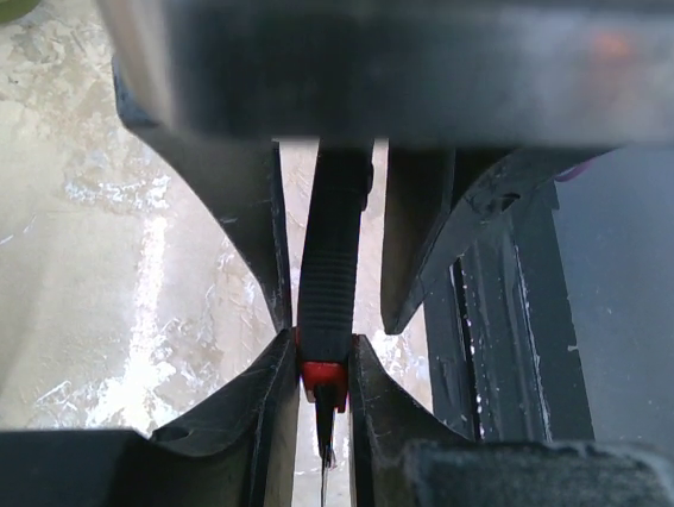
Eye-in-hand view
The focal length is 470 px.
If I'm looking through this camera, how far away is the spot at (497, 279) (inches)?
17.0 in
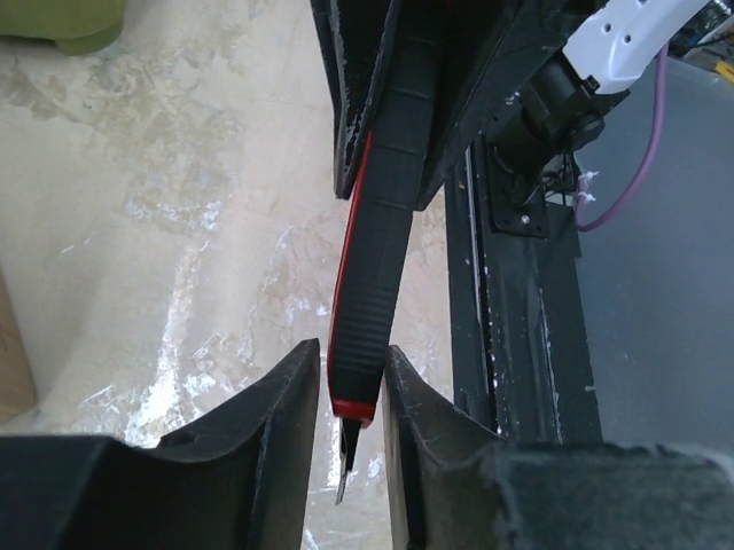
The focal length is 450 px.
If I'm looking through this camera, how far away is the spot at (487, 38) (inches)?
4.2 in
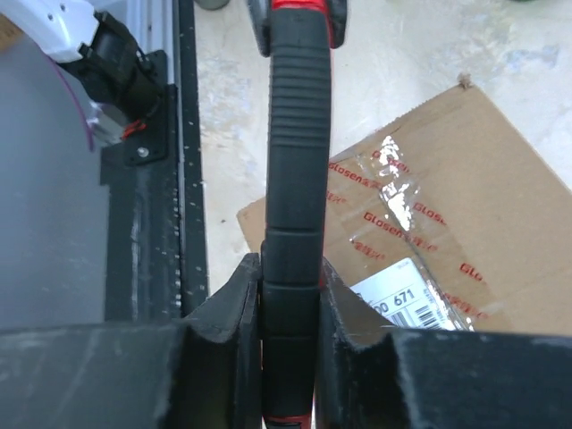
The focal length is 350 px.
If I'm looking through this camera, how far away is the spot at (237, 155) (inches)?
19.1 in
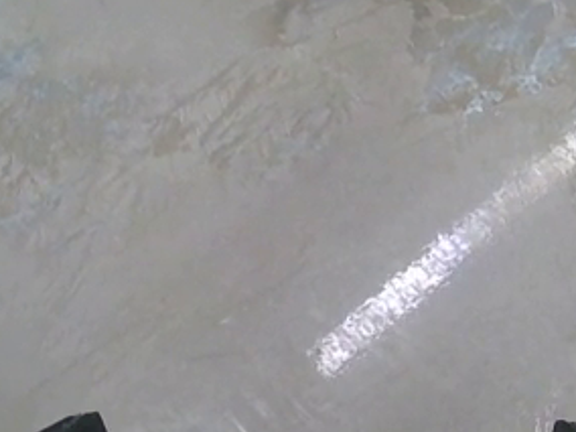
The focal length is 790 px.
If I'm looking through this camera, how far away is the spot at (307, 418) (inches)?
13.1 in
